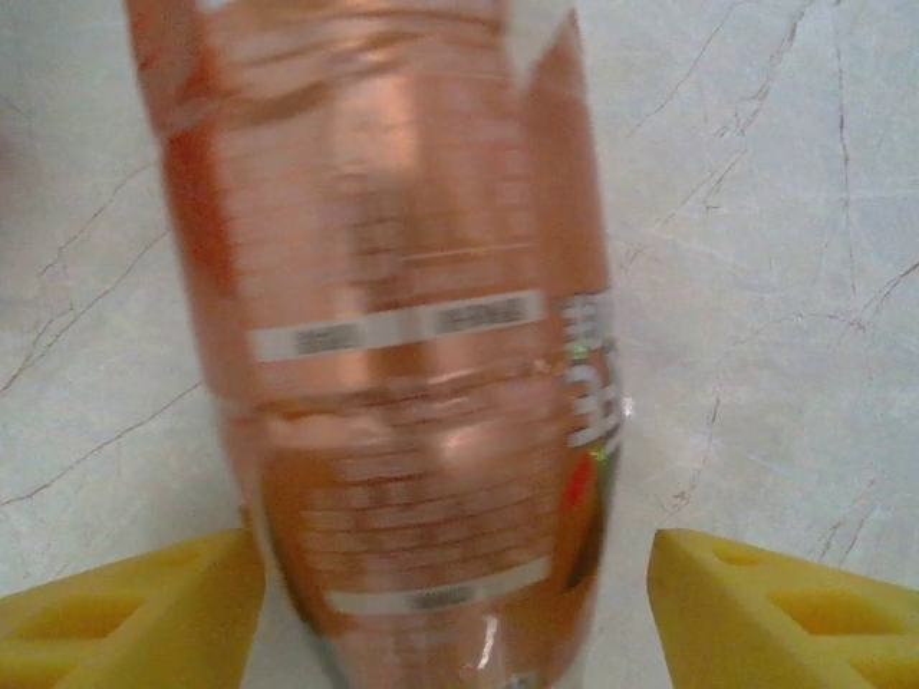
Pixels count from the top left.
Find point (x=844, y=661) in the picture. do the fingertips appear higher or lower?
higher
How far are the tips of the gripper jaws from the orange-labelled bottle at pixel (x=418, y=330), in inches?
roughly 2.0 inches
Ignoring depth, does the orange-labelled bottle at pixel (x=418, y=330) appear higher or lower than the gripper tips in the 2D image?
higher
